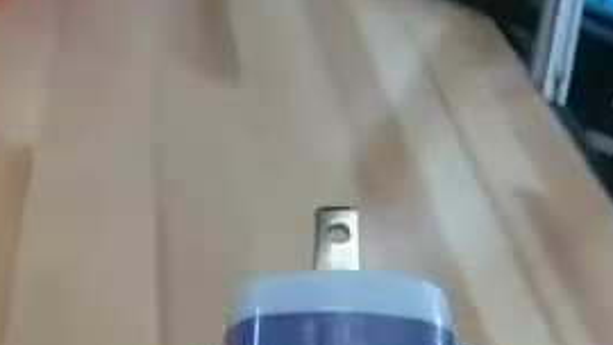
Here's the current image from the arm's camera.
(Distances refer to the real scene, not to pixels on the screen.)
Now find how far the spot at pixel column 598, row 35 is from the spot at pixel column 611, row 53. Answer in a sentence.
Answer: The 3D distance between the spot at pixel column 611, row 53 and the spot at pixel column 598, row 35 comes to 23mm.
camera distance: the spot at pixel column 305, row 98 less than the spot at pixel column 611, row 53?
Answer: yes
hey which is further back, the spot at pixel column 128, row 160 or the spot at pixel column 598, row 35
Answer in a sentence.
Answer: When the spot at pixel column 128, row 160 and the spot at pixel column 598, row 35 are compared by camera distance, the farther is the spot at pixel column 598, row 35.
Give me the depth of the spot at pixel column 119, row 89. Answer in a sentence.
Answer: From the lens, the spot at pixel column 119, row 89 is about 302mm away.
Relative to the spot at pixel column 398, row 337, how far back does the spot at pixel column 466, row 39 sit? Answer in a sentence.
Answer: Measured from the camera, the spot at pixel column 466, row 39 sits behind the spot at pixel column 398, row 337 by 454mm.
